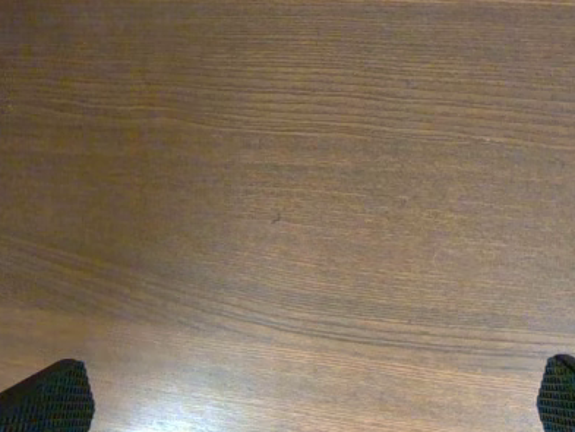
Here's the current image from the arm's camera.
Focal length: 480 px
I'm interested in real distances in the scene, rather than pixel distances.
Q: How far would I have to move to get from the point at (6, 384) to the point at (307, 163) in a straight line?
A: roughly 34.8 cm
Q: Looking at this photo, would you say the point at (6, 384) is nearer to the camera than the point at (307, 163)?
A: no
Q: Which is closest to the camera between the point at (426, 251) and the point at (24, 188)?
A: the point at (426, 251)
